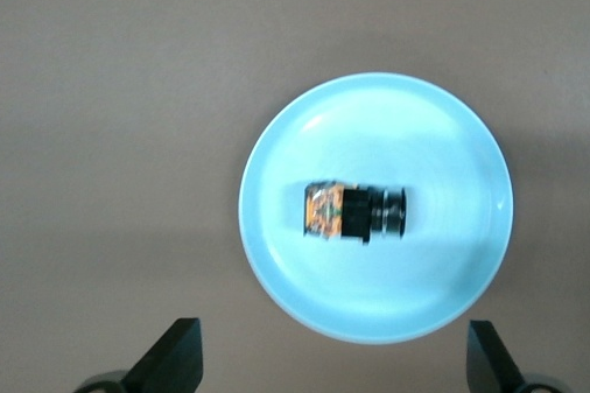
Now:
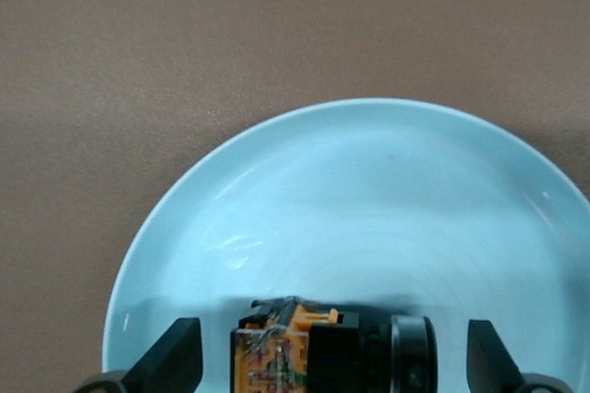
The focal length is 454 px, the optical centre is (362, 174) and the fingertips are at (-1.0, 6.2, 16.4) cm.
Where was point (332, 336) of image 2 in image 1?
[354, 193]
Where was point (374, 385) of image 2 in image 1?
[375, 216]
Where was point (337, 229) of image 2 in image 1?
[357, 143]
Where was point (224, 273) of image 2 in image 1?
[298, 166]
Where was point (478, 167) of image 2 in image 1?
[432, 110]
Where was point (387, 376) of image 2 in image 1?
[381, 213]
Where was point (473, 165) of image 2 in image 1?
[430, 109]
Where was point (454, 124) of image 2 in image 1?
[419, 87]
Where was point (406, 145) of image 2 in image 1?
[394, 98]
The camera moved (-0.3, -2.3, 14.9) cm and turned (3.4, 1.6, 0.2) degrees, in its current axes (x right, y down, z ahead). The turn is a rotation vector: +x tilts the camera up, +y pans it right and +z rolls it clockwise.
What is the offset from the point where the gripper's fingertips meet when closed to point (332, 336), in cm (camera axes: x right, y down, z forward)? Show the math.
Same point in image 1: (354, 193)
Lens distortion: small
Without the rotation = (354, 193) rotated by (-3.4, -1.6, -0.2) degrees = (341, 220)
Disparity in y = 220 - 336 = -116 px
Pixels from centre = 220 - 174 = 46 px
Depth = (focal length * move down - pixels from centre * move ahead) / disparity = (454 * (-2.3) - 46 * 14.9) / (-116) = (-1044.2 - 685.4) / (-116) = -1729.6 / (-116) = 14.9 cm
Right of the camera = (x - centre x) * depth / focal length = (332 - 362) * 14.9 / 454 = -1.0 cm
Down from the camera = (y - centre y) * depth / focal length = (336 - 174) * 14.9 / 454 = 5.3 cm
Offset = (right, down, depth) - fingertips = (-1.0, 5.3, 14.9) - (-1.0, 6.2, 16.4) = (0.0, -0.9, -1.5) cm
Would closing now pinch that exact spot? maybe
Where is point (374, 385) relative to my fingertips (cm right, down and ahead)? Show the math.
Same point in image 1: (375, 216)
Lens distortion: small
Without the rotation = (375, 216) rotated by (-3.4, -1.6, -0.2) degrees = (363, 243)
Disparity in y = 243 - 385 = -142 px
Pixels from centre = 243 - 174 = 69 px
Depth = (focal length * move down - pixels from centre * move ahead) / disparity = (454 * (-2.3) - 69 * 14.9) / (-142) = (-1044.2 - 1028.1) / (-142) = -2072.3 / (-142) = 14.6 cm
Right of the camera = (x - centre x) * depth / focal length = (374 - 362) * 14.6 / 454 = 0.4 cm
Down from the camera = (y - centre y) * depth / focal length = (385 - 174) * 14.6 / 454 = 6.8 cm
Offset = (right, down, depth) - fingertips = (0.4, 6.8, 14.6) - (-1.0, 6.2, 16.4) = (1.4, 0.6, -1.8) cm
Would closing now pinch that exact spot? yes
